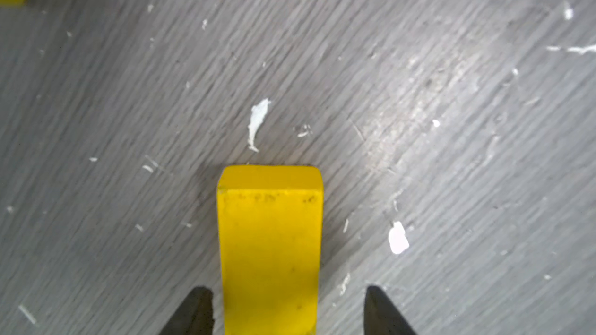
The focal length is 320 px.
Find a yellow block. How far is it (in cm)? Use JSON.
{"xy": [270, 199], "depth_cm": 8.4}
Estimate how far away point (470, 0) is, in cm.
8.4
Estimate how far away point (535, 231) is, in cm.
10.4
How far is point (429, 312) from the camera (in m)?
0.113
